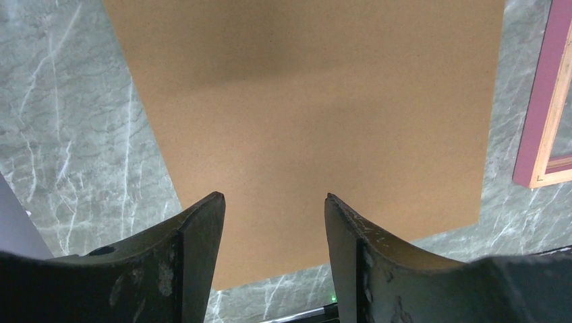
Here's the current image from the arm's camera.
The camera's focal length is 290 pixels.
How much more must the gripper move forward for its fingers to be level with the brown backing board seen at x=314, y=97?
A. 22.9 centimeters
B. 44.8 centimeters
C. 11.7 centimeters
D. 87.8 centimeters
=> C
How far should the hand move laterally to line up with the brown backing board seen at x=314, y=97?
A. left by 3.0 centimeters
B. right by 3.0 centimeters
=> B
